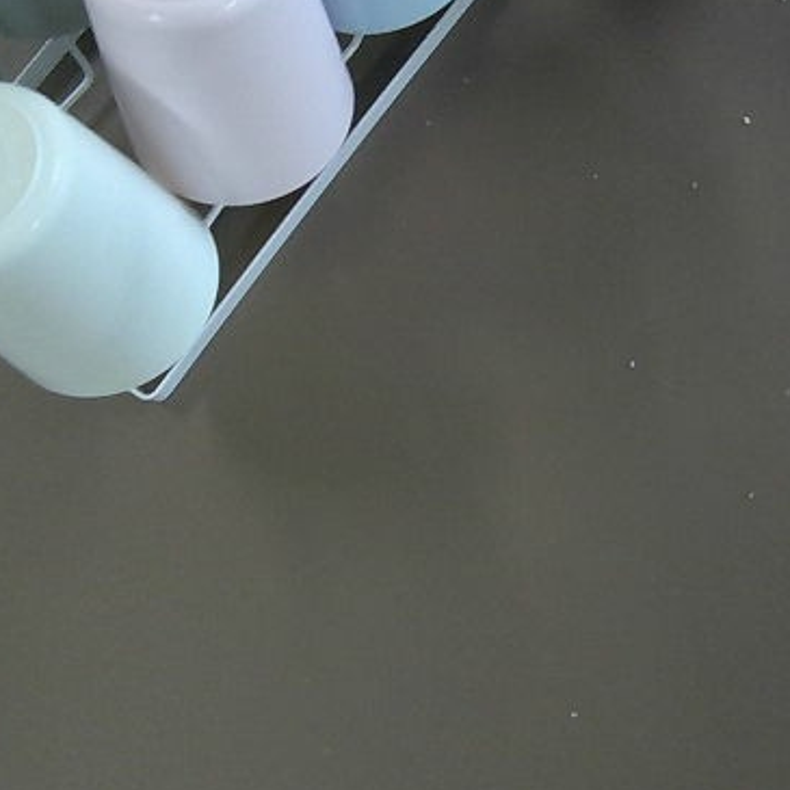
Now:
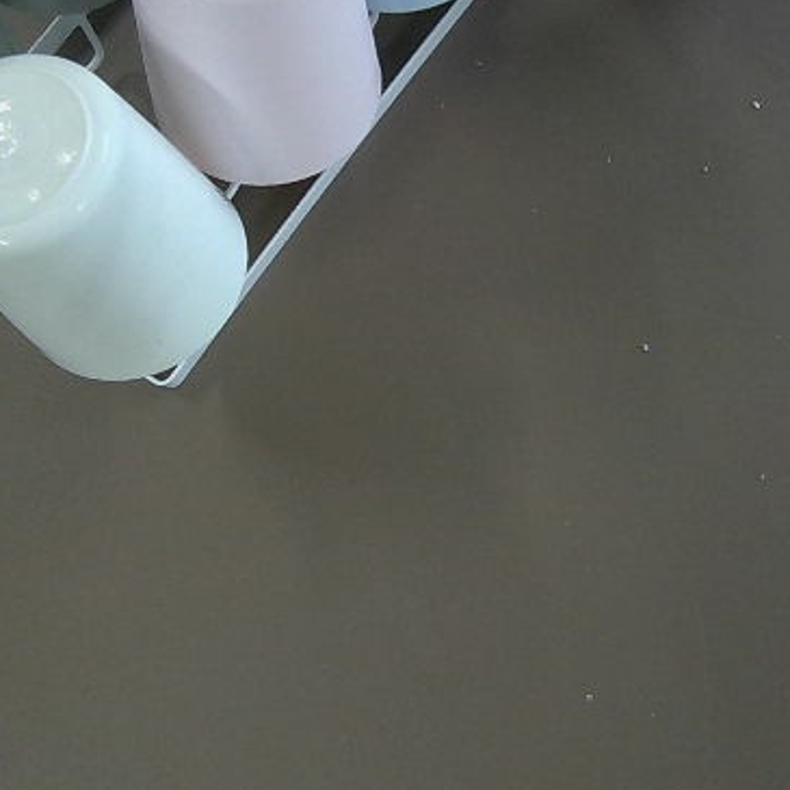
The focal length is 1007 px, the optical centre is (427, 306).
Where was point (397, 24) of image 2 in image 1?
[381, 44]
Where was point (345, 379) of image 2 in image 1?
[327, 398]
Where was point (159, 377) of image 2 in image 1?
[143, 391]
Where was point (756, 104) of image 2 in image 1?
[746, 120]
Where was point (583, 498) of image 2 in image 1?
[564, 519]
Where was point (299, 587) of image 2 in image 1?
[280, 605]
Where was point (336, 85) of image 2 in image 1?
[297, 108]
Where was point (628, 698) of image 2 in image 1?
[609, 722]
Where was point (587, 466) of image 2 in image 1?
[569, 486]
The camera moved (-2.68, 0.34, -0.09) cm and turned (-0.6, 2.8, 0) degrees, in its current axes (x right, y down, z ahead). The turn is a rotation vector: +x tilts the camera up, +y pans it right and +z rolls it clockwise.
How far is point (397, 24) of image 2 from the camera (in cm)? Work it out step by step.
Match in image 1: (381, 44)
Lens distortion: small
Corrected for the turn = (381, 44) rotated by (0.6, -2.8, 0) degrees = (331, 32)
Parallax in x = 331 - 397 = -66 px
Pixels from centre = 331 - 427 = -96 px
Depth = (focal length * move right - pixels from centre * move ahead) / parallax = (1007 * (-2.68) - (-96) * (-0.09)) / (-66) = (-2698.76 - 8.64) / (-66) = -2707.4 / (-66) = 41.0 cm
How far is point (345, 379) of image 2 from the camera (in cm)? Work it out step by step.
Match in image 1: (327, 398)
Lens distortion: small
Corrected for the turn = (327, 398) rotated by (0.6, -2.8, 0) degrees = (277, 388)
Parallax in x = 277 - 345 = -68 px
Pixels from centre = 277 - 427 = -150 px
Depth = (focal length * move right - pixels from centre * move ahead) / parallax = (1007 * (-2.68) - (-150) * (-0.09)) / (-68) = (-2698.76 - 13.5) / (-68) = -2712.26 / (-68) = 39.9 cm
